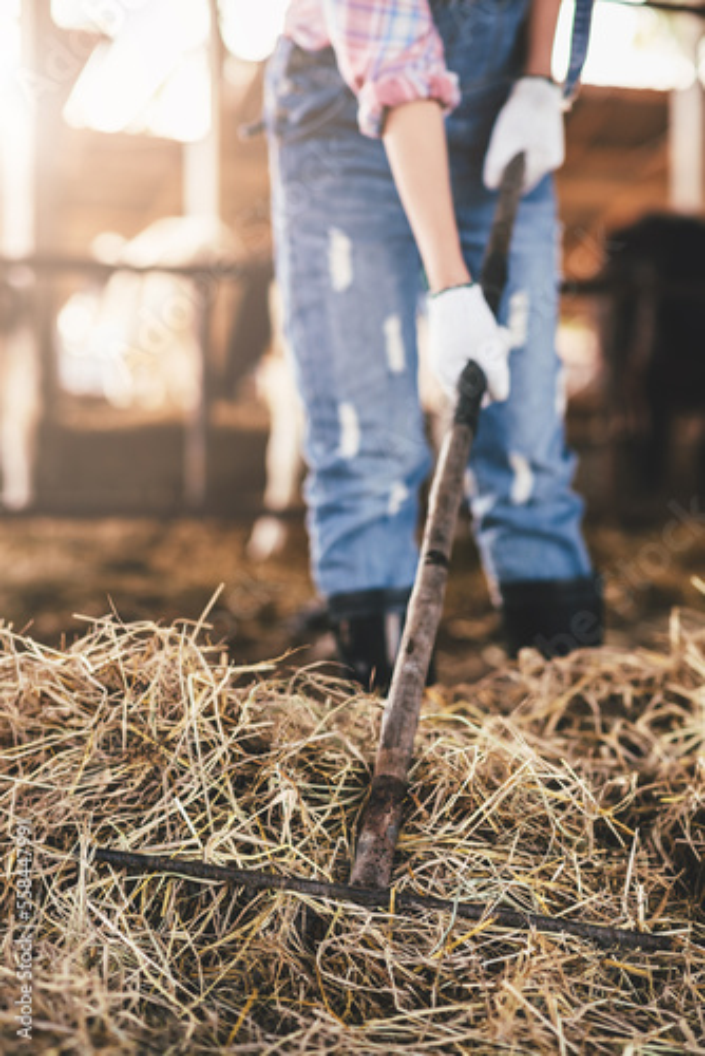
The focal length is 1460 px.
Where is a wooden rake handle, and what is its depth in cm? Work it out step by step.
Position in the image: (427, 579)
Opposite edges: (364, 883), (522, 155)
Span in pixels = √((522 − 364)² + (883 − 155)²) = 745 px
True span ≈ 88.3 cm
Distance = focal length × true span ÷ span in pixels = 1460 × 88.3 ÷ 745 = 173.0 cm
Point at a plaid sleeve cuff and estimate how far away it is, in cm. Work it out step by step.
Position in the image: (404, 93)
Opposite edges: (359, 110), (456, 79)
Span in pixels = √((456 − 359)² + (110 − 79)²) = 102 px
True span ≈ 13.2 cm
Distance = focal length × true span ÷ span in pixels = 1460 × 13.2 ÷ 102 = 188.9 cm
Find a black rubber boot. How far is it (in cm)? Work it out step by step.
Position in the image: (370, 634)
Opposite edges: (364, 592), (376, 689)
Span in pixels = √((376 − 364)² + (689 − 592)²) = 98 px
True span ≈ 13.6 cm
Distance = focal length × true span ÷ span in pixels = 1460 × 13.6 ÷ 98 = 202.6 cm
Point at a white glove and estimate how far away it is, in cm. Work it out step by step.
Position in the image: (528, 132)
Opposite edges: (494, 189), (547, 81)
Span in pixels = √((547 − 494)² + (189 − 81)²) = 120 px
True span ≈ 16.9 cm
Distance = focal length × true span ÷ span in pixels = 1460 × 16.9 ÷ 120 = 205.6 cm
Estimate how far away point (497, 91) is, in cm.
212.7
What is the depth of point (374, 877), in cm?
156.3
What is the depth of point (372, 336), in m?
2.073
